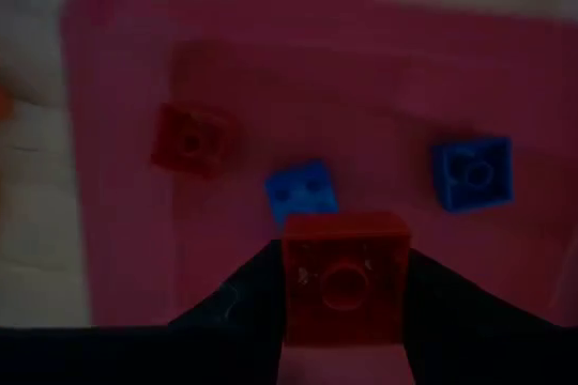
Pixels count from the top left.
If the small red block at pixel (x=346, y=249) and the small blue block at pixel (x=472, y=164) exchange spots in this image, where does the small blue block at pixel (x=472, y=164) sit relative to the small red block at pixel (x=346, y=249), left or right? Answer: Left
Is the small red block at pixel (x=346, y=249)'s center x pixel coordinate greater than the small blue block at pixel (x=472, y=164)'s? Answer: No
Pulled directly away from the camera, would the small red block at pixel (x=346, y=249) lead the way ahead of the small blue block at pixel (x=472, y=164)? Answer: No
